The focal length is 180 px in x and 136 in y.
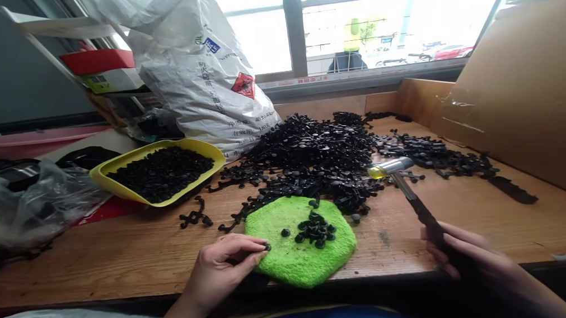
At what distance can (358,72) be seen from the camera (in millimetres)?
751

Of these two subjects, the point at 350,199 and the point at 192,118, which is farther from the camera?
the point at 192,118

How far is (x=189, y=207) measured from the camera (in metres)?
0.438

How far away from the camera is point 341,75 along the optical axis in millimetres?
760

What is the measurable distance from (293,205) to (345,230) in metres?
0.112

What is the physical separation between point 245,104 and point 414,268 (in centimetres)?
60.4

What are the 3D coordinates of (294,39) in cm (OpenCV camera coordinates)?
(4.2, -60.2, 65.5)

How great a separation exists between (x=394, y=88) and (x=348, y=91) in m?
0.212

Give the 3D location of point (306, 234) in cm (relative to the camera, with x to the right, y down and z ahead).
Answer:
(3.8, 16.7, 29.3)

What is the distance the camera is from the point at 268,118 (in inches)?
23.89

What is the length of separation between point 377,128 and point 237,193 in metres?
0.626

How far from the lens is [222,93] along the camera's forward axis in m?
0.498

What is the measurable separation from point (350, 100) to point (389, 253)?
0.821 meters

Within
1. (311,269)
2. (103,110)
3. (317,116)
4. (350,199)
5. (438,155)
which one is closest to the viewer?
(311,269)

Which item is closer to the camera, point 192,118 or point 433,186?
point 433,186

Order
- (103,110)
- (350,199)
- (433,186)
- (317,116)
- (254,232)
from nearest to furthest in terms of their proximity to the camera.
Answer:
(254,232)
(350,199)
(433,186)
(103,110)
(317,116)

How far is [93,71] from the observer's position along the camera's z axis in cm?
52.5

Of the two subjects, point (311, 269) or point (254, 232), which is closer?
point (311, 269)

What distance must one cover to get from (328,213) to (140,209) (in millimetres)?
474

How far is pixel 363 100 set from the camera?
845 millimetres

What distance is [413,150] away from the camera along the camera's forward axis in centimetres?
49.2

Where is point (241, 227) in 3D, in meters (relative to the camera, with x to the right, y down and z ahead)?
(-0.086, 0.188, 0.367)

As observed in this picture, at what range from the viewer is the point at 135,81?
0.538 m
